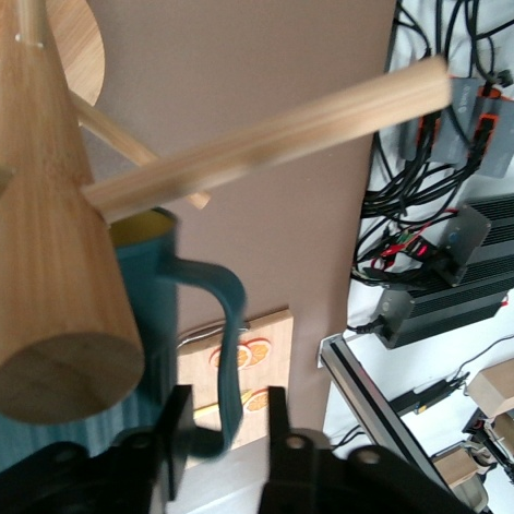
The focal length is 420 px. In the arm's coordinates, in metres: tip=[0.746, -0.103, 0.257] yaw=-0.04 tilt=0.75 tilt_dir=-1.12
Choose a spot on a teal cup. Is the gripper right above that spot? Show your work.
Teal cup: pixel (144, 237)
Spot straight below the gripper: (228, 426)
Gap right in the picture ≈ -0.012 m
Gap up in the picture ≈ 0.084 m
Picture right, in the arm's axes = (cos(yaw), sin(yaw)) = (cos(-0.04), sin(-0.04)) = (0.999, -0.040)
Picture up, in the arm's axes = (-sin(yaw), cos(yaw)) = (0.040, 0.999)
Move = gap right × picture right + gap up × picture up = -0.012 × (0.999, -0.040) + 0.084 × (0.040, 0.999) = (-0.009, 0.084) m
New position = tip + move = (0.746, -0.103) + (-0.009, 0.084) = (0.737, -0.019) m
Distance to move = √((-0.009)² + 0.084²) = 0.084 m
Lined up (within 0.02 m)? 0.084 ≥ 0.02, so no
